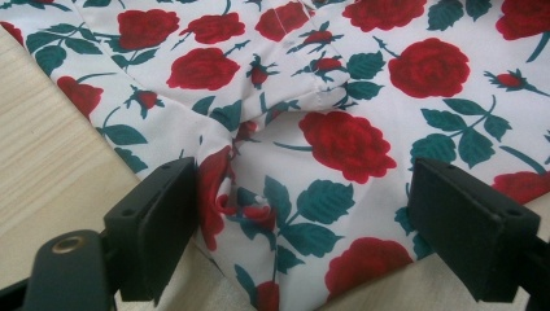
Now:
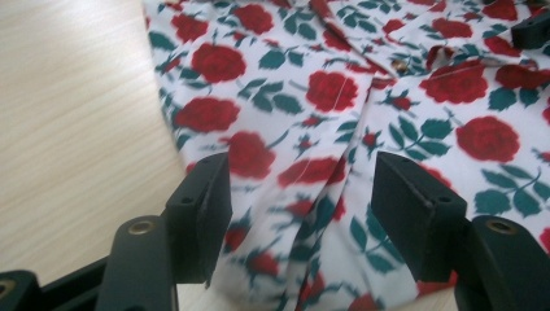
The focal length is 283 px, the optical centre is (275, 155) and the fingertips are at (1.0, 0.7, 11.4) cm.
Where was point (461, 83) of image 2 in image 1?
[393, 1]
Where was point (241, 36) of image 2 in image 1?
out of view
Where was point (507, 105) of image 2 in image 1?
[452, 21]
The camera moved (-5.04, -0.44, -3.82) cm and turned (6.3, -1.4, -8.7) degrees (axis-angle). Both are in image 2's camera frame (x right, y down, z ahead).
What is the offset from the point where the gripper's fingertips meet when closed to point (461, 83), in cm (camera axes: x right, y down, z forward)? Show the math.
Match in image 1: (393, 1)
Lens distortion: small
Corrected for the turn = (393, 1) rotated by (-6.3, 1.4, 8.7) degrees = (414, 57)
Shift in x = 414 − 461 = -47 px
Pixels from centre = 414 − 275 = 139 px
Depth = (focal length × move right − pixels from centre × move ahead) / shift = (283 × (-5.04) − 139 × (-3.82)) / (-47) = (-1426.32 − (-530.98)) / (-47) = -895.34 / (-47) = 19.0 cm
Right of the camera ≈ 12.6 cm
Down from the camera ≈ -4.9 cm
From the fingertips = (right, down, depth) − fingertips = (12.6, -4.9, 19.0) − (1.0, 0.7, 11.4) = (11.6, -5.6, 7.6) cm
Between the fingers? no
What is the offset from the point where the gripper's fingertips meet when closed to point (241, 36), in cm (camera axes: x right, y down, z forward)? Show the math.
Match in image 1: out of view, so can't triangulate
Depth by eye ≈ 20.8 cm
Right of the camera = (x − centre x) × depth / focal length = (241 − 275) × 20.8 / 283 = -2.5 cm
Down from the camera = (y − centre y) × depth / focal length = (36 − 155) × 20.8 / 283 = -8.7 cm
From the fingertips = (right, down, depth) − fingertips = (-2.5, -8.7, 20.8) − (1.0, 0.7, 11.4) = (-3.5, -9.4, 9.4) cm
Between the fingers? no
